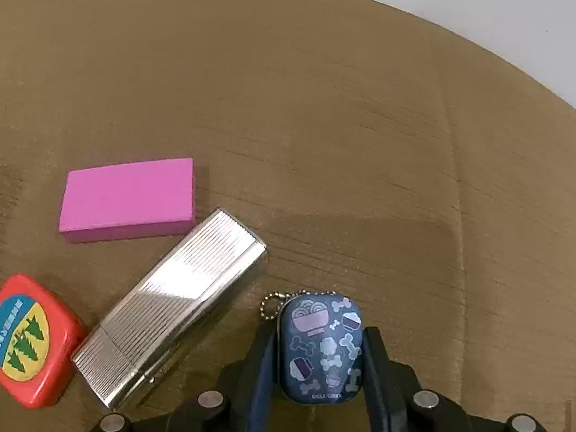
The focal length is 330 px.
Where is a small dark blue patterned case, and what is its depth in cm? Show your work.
Location: (322, 348)
Opposite edges: (318, 405), (321, 293)
Apparent size = √((321 - 318)² + (405 - 293)²) = 112 px
True size ≈ 3.9 cm
Distance = focal length · true size / apparent size = 330 · 3.9 / 112 = 11.5 cm
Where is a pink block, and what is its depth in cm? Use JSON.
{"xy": [129, 200], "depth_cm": 11.8}
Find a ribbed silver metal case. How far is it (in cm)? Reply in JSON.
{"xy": [171, 307], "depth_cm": 10.7}
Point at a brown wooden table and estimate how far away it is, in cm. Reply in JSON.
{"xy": [511, 220], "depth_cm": 18.8}
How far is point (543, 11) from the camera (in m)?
0.20
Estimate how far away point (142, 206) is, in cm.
11.8
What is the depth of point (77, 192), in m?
0.11
